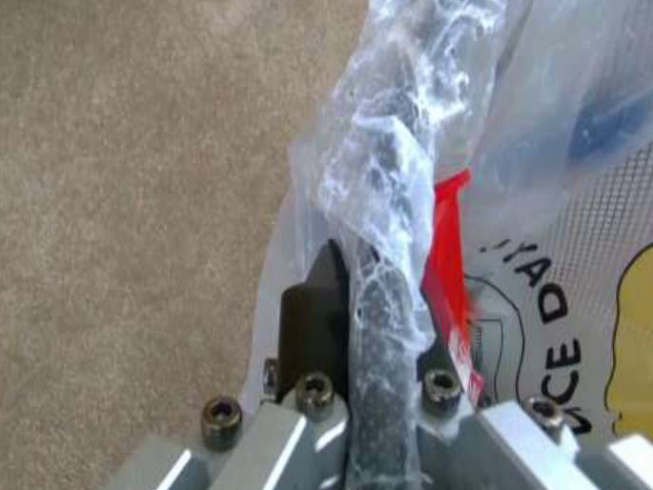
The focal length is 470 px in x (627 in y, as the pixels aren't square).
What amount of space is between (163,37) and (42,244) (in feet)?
0.88

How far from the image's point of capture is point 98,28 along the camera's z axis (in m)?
0.59

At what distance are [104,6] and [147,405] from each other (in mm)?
407

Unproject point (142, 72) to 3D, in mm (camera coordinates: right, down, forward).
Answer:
(-234, -163, 587)

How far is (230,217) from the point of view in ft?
1.83

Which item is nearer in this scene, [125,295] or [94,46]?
[125,295]

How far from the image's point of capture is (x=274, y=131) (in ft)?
2.07

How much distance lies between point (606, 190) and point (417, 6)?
0.14 m

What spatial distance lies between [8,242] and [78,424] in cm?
16.3

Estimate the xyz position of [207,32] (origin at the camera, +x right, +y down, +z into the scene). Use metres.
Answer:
(-0.167, -0.221, 0.652)

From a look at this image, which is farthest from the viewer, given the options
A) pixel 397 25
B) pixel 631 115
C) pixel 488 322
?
pixel 488 322

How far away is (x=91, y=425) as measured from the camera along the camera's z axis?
42.1 centimetres

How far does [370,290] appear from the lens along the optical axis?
11.0 cm

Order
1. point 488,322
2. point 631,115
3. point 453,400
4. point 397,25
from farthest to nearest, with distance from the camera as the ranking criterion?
point 488,322 → point 631,115 → point 397,25 → point 453,400

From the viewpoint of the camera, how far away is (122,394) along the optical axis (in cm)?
44.1

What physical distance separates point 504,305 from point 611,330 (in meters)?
0.05

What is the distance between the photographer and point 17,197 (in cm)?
47.6

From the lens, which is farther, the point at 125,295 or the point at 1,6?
the point at 1,6

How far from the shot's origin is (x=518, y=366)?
0.27m

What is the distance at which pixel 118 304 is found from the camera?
1.543ft

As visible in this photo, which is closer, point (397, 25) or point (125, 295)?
point (397, 25)

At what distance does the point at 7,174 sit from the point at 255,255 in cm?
27.5

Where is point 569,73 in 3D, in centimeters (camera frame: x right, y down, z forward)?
(10.3, -5.4, 20.5)
